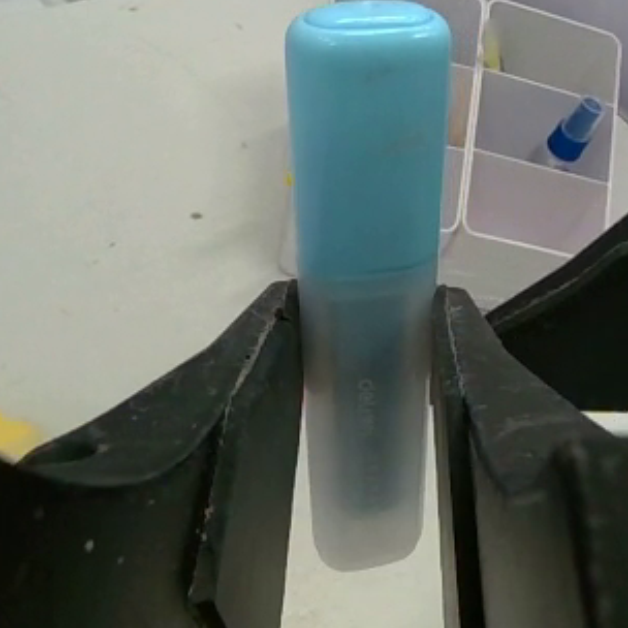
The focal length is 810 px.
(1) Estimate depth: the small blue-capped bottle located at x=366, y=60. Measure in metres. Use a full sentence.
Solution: Seen from the camera, the small blue-capped bottle located at x=366, y=60 lies at a depth of 0.111 m.
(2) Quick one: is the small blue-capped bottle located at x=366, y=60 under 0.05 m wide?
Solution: yep
